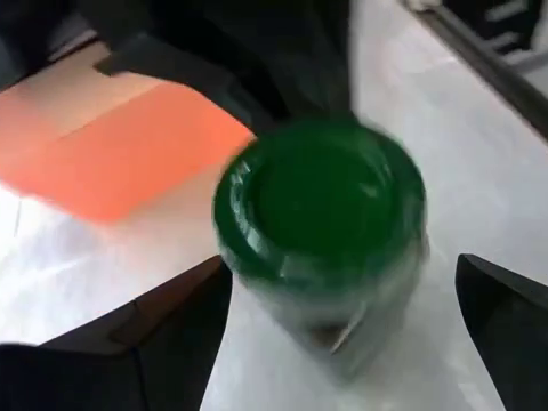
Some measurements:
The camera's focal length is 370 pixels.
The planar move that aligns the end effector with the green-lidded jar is 9 millimetres left and 30 millimetres up.
